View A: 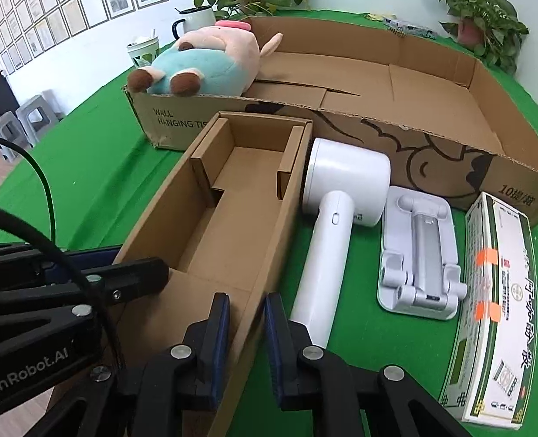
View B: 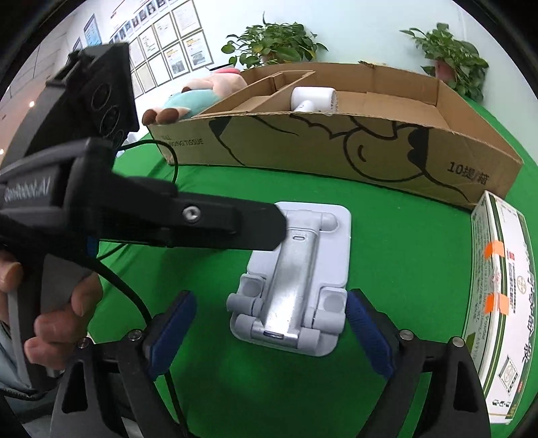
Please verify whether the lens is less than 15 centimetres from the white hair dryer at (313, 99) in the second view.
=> No
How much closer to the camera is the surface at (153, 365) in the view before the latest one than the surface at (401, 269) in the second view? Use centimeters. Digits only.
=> 6.7
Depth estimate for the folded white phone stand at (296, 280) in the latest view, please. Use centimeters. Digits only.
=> 12.4
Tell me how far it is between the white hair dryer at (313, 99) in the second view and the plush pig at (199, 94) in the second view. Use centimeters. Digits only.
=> 16.6
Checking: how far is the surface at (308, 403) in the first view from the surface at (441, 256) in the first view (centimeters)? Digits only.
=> 16.7
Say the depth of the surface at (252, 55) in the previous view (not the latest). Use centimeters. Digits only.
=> 31.1
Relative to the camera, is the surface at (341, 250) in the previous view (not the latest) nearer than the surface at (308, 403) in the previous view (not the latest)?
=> No
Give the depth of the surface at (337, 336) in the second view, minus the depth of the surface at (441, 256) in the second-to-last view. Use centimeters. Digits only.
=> -6.4
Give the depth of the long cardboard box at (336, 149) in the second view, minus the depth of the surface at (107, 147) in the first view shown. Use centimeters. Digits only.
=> -14.4
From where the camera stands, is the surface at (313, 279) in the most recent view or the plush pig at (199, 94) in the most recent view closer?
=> surface at (313, 279) in the most recent view
